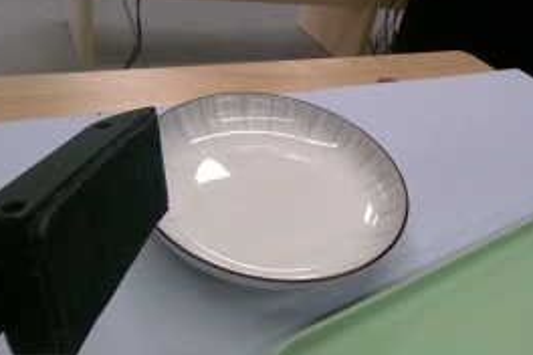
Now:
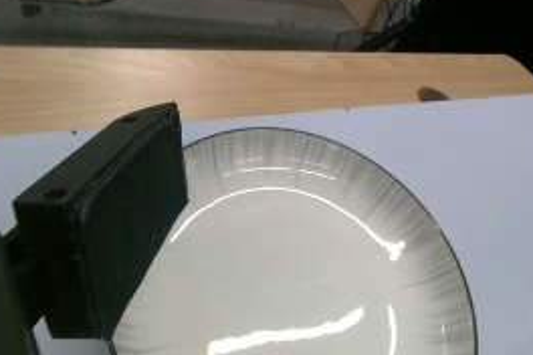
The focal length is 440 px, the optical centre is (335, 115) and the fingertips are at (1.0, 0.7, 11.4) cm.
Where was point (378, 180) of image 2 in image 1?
[331, 121]
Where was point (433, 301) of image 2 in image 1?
[377, 195]
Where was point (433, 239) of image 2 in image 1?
[375, 154]
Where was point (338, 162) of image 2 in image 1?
[298, 114]
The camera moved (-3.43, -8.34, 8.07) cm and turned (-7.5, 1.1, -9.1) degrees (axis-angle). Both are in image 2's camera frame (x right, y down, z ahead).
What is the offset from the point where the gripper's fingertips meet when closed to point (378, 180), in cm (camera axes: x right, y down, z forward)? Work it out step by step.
In image 1: (331, 121)
Lens distortion: small
Corrected for the turn = (331, 121) rotated by (7.5, -1.1, 9.1) degrees = (326, 62)
Disparity in y = 62 - 180 = -118 px
Pixels from centre = 62 - 115 = -53 px
Depth = (focal length × move down - pixels from centre × move ahead) / disparity = (440 × (-8.34) - (-53) × 8.07) / (-118) = (-3669.6 - (-427.71)) / (-118) = -3241.89 / (-118) = 27.5 cm
Right of the camera = (x - centre x) × depth / focal length = (378 - 335) × 27.5 / 440 = 2.7 cm
Down from the camera = (y - centre y) × depth / focal length = (180 - 115) × 27.5 / 440 = 4.1 cm
From the fingertips = (right, down, depth) - fingertips = (2.7, 4.1, 27.5) - (1.0, 0.7, 11.4) = (1.7, 3.4, 16.1) cm
If I closed now, would that point be between the fingertips? no
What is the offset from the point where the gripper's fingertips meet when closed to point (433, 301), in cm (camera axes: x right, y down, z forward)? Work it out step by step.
In image 1: (377, 195)
Lens distortion: small
Corrected for the turn = (377, 195) rotated by (7.5, -1.1, 9.1) degrees = (359, 142)
Disparity in y = 142 - 301 = -159 px
Pixels from centre = 142 - 115 = 27 px
Depth = (focal length × move down - pixels from centre × move ahead) / disparity = (440 × (-8.34) - 27 × 8.07) / (-159) = (-3669.6 - 217.89) / (-159) = -3887.49 / (-159) = 24.4 cm
Right of the camera = (x - centre x) × depth / focal length = (433 - 335) × 24.4 / 440 = 5.4 cm
Down from the camera = (y - centre y) × depth / focal length = (301 - 115) × 24.4 / 440 = 10.3 cm
From the fingertips = (right, down, depth) - fingertips = (5.4, 10.3, 24.4) - (1.0, 0.7, 11.4) = (4.4, 9.6, 13.0) cm
If I closed now, would that point be between the fingertips? no
